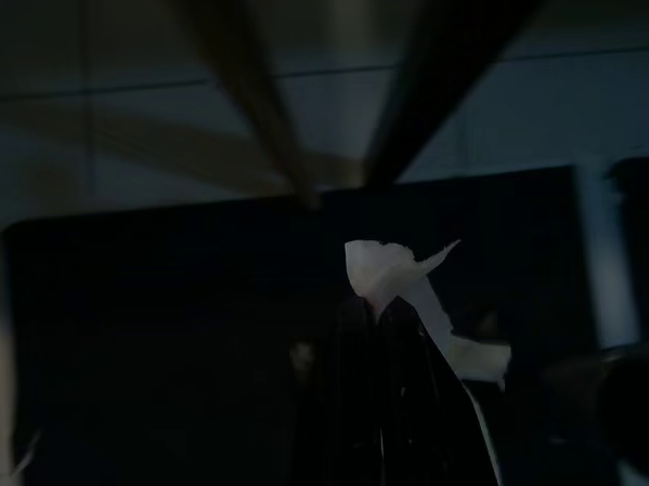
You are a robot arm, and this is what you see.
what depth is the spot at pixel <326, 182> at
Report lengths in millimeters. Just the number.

670

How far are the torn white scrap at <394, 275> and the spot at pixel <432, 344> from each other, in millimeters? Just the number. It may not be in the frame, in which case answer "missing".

28

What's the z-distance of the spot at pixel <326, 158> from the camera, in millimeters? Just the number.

674

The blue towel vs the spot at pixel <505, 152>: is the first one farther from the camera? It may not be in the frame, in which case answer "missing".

missing

